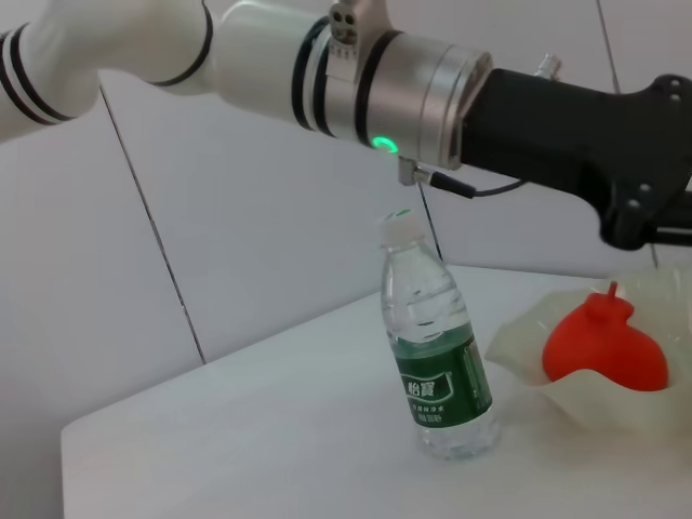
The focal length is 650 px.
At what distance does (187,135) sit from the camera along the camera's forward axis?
884mm

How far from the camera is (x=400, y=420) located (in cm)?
55.7

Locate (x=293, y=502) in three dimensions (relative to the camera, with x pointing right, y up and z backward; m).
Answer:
(-0.043, -0.176, -0.480)

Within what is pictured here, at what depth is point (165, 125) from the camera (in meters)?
0.872

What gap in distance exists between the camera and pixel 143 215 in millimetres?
874

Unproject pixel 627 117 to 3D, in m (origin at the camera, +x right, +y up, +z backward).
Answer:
(0.122, 0.064, -0.294)

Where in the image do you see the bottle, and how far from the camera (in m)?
(435,341), 0.445 m

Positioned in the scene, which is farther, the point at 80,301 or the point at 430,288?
the point at 80,301

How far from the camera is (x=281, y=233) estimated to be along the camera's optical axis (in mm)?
948

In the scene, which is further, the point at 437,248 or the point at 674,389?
the point at 437,248

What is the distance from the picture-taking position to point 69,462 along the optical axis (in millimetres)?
693

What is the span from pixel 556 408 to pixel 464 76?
0.294 meters

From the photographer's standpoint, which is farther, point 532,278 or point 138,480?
point 532,278

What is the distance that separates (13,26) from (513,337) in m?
0.688

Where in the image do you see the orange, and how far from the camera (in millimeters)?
(602, 346), 466 millimeters

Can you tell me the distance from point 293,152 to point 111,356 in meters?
0.372

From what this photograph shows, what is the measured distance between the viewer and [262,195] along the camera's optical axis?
3.054 feet

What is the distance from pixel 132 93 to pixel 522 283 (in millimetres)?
556

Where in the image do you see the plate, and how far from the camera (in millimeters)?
(519, 350), 513 millimeters

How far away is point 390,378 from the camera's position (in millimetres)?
653
